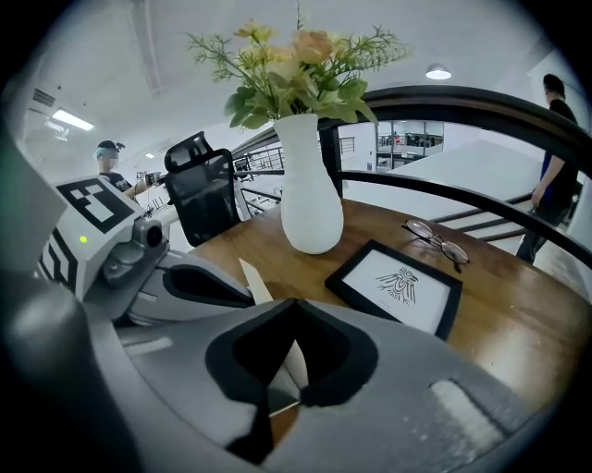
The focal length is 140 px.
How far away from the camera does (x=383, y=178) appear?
0.35 m

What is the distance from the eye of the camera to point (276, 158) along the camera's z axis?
4.80 m

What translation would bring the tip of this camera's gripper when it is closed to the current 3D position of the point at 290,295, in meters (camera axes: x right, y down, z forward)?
(0.000, 0.031, 0.072)

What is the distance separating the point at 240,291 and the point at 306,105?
0.20 m

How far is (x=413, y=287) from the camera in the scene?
0.440 ft

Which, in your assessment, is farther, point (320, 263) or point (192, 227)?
point (192, 227)

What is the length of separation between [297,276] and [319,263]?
41 millimetres

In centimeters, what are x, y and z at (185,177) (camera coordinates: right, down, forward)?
(-67.8, -33.5, 68.9)

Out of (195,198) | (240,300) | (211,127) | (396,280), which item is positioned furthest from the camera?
(211,127)

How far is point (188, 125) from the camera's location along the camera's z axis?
279.5 centimetres

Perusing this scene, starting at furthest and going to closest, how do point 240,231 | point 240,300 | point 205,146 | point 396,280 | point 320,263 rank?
1. point 205,146
2. point 240,231
3. point 320,263
4. point 396,280
5. point 240,300

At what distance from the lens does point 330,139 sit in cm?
40.6

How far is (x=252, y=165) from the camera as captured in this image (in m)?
4.64

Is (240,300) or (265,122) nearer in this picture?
(240,300)

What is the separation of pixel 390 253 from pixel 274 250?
7.87 inches

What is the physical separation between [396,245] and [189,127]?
17.222 feet

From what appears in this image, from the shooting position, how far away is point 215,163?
68.6 cm

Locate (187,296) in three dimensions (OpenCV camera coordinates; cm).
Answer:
(-8.3, 4.8, 8.5)

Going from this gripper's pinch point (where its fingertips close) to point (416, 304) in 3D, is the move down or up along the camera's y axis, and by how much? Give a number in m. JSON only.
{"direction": "down", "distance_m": 0.028}

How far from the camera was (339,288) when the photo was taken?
15.9 centimetres

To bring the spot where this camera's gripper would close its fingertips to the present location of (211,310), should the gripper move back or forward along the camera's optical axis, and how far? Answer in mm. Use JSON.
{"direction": "back", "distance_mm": 21}

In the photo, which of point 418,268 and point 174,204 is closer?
point 418,268

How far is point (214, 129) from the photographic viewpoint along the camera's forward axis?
11.063 feet

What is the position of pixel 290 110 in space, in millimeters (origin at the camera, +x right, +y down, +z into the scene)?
(-6, -136, 126)

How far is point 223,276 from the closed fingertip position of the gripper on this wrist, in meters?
0.07

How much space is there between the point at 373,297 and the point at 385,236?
0.14 meters

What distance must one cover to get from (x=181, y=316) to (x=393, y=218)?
36.3 cm
